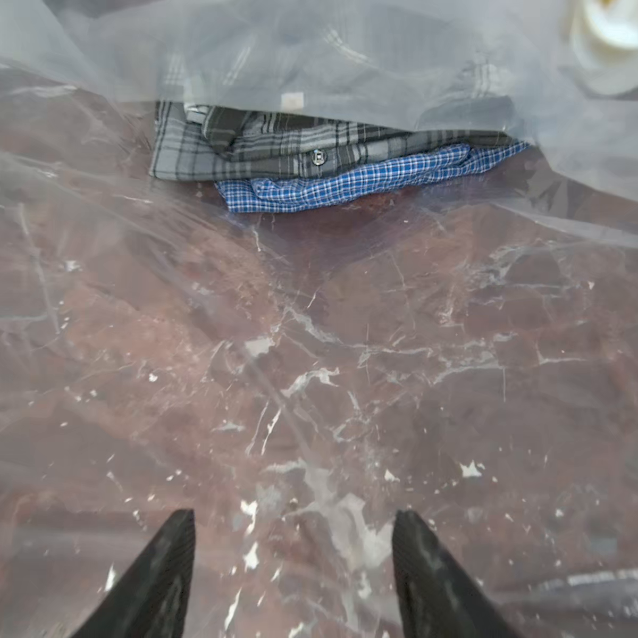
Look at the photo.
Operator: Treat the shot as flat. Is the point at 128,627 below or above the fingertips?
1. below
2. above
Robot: 1
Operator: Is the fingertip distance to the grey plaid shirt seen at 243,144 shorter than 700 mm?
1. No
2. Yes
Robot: 2
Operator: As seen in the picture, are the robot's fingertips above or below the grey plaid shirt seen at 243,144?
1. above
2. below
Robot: 2
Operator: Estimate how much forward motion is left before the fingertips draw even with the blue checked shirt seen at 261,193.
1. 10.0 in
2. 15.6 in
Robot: 1
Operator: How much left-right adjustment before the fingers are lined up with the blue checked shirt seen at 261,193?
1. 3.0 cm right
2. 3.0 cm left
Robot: 2
